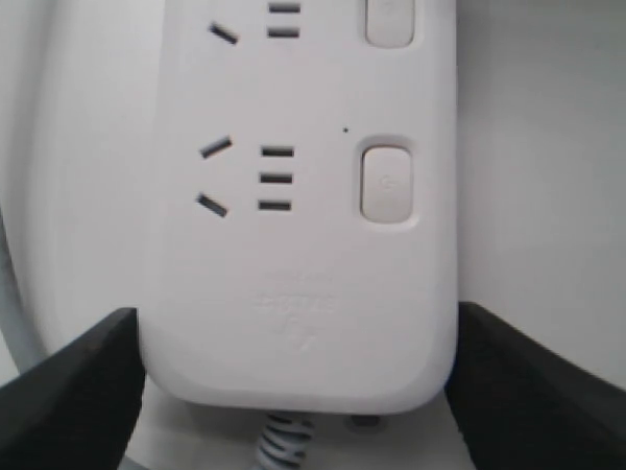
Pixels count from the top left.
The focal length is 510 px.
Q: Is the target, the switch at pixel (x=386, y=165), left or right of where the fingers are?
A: right
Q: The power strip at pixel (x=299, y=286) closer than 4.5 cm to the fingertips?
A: yes
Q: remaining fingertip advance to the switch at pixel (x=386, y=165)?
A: 1.0 cm
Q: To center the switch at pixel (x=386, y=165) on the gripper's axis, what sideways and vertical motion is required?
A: 2.0 cm right; 4.5 cm up
